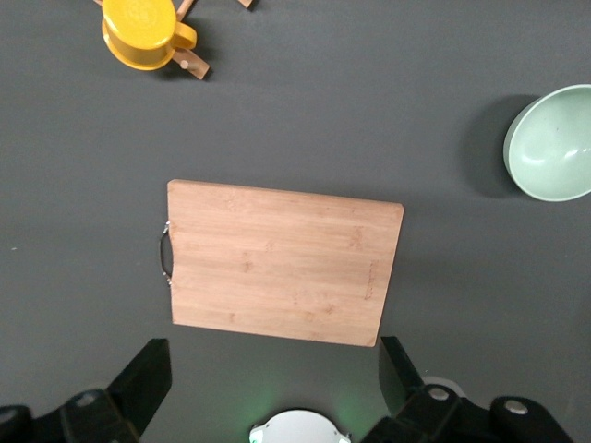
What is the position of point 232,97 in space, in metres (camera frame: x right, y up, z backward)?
(-0.086, 0.168, -0.468)

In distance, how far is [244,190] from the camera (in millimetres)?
497

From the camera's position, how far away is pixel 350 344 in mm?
588

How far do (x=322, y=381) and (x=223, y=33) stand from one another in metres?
0.56

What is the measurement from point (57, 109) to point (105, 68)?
0.301 ft

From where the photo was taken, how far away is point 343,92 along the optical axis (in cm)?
45.9

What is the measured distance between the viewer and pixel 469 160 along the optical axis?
47.9 cm

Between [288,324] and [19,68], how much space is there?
51.5cm

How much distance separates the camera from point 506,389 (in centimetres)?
60.3

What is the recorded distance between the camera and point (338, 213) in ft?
1.64

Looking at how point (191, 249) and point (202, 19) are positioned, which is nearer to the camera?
point (202, 19)

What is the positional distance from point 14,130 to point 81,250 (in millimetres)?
191

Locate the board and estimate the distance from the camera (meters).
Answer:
(276,263), 0.532 meters

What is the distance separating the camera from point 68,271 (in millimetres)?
570

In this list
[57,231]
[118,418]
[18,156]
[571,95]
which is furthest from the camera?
[57,231]

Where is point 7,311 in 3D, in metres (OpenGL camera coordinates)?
(-0.493, -0.146, -0.602)

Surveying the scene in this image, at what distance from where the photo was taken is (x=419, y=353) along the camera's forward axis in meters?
0.59

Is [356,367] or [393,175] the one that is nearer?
[393,175]
